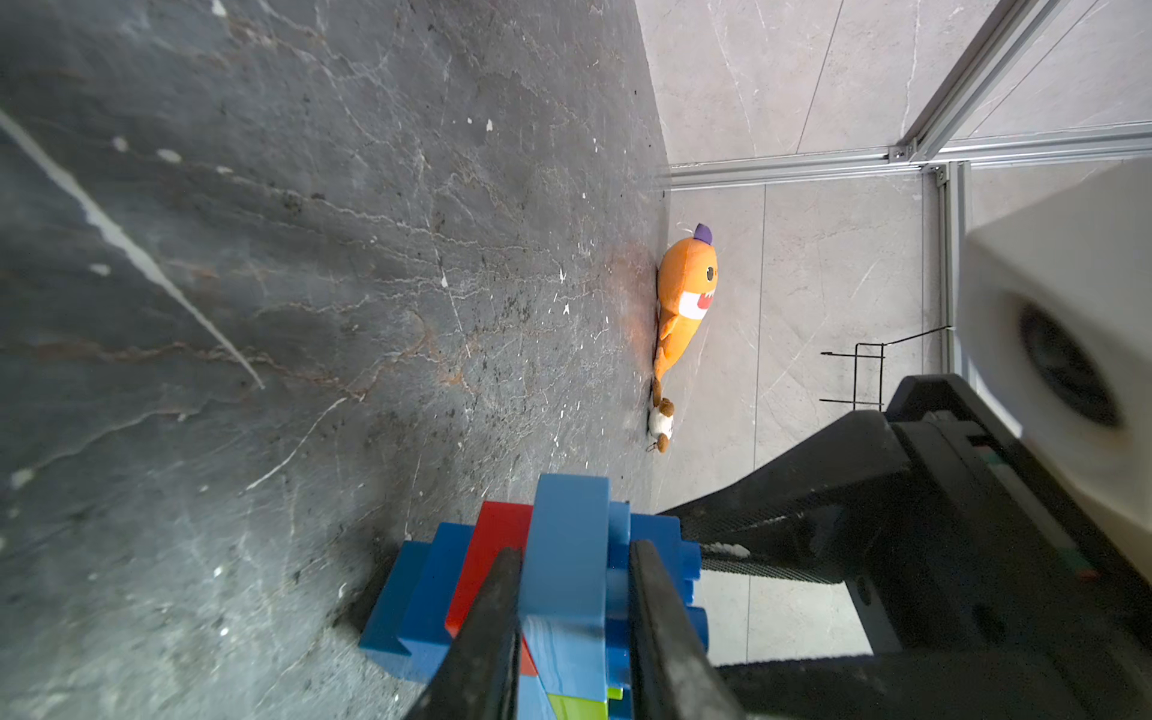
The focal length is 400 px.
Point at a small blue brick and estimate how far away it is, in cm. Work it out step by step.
Location: (381, 646)
Endpoints: (394, 562), (395, 677)
Size in pixels = √((395 − 394)² + (677 − 562)²) = 115 px
Physical size ≈ 3.6 cm
Depth = focal length × physical size ÷ size in pixels = 400 × 3.6 ÷ 115 = 12.5 cm
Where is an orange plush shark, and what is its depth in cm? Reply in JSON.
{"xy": [686, 281], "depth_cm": 62.2}
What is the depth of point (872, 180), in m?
0.71
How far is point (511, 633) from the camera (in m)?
0.07
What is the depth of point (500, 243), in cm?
20.5
